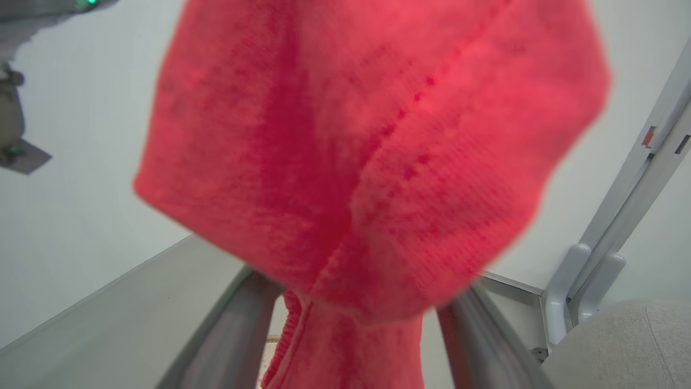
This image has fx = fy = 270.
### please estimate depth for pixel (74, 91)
Seen from the camera, pixel (74, 91) lies at a depth of 44.6 centimetres.

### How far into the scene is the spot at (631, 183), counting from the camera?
The distance between the camera and the spot at (631, 183) comes out to 48.6 centimetres.

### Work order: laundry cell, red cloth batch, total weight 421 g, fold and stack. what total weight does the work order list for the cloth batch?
The work order lists a total weight of 421 g.

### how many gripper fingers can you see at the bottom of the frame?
two fingers

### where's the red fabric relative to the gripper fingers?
The red fabric is between the gripper fingers and bulges up in front of them.

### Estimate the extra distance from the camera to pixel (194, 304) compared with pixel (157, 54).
Pixel (194, 304) sits deeper in the scene than pixel (157, 54), by 10.4 centimetres.

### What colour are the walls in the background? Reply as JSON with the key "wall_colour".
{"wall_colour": "white"}

